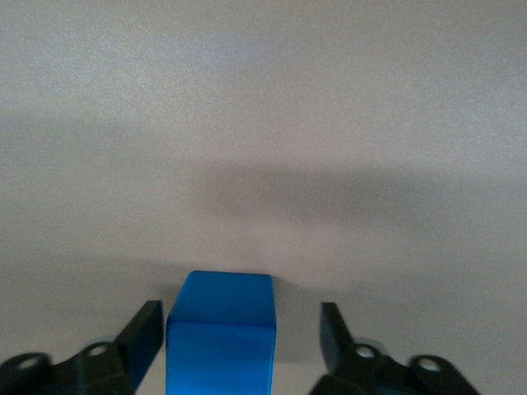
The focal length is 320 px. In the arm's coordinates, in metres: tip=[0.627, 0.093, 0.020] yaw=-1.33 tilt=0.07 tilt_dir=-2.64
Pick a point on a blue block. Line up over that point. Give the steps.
Blue block: pixel (220, 329)
Going straight down, the gripper lands at: (244, 314)
Error right in the image ≈ -0.009 m
Error up in the image ≈ 0.008 m (measured parallel to the ground, though from here the point appears below the landing spot)
Image right, in the arm's axes = (cos(yaw), sin(yaw)) = (cos(-1.33), sin(-1.33)) = (0.238, -0.971)
Image up, in the arm's axes = (-sin(yaw), cos(yaw)) = (0.971, 0.238)
Move = error right * image right + error up * image up = -0.009 * (0.238, -0.971) + 0.008 * (0.971, 0.238) = (0.006, 0.011) m
New position = tip + move = (0.627, 0.093) + (0.006, 0.011) = (0.633, 0.104) m
Distance to move = sqrt(0.006^2 + 0.011^2) = 0.013 m
Lined up already (within 0.02 m)? 0.013 < 0.02, so yes
